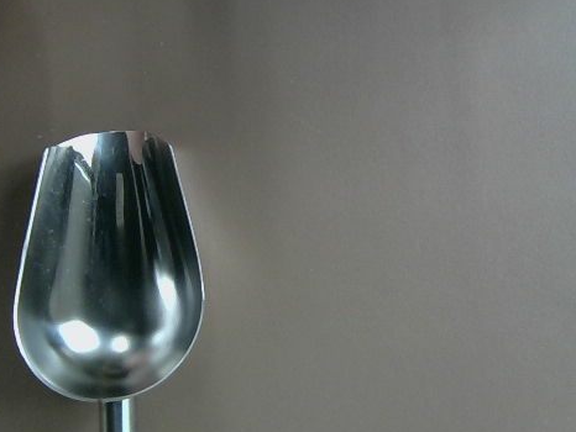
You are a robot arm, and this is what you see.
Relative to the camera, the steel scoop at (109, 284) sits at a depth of 324 millimeters.
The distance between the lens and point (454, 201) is 353 millimeters.
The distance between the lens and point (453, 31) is 351 millimeters.
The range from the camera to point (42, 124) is 348 millimeters.
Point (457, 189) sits 353 millimeters from the camera.
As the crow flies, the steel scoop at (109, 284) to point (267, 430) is 130 millimeters.
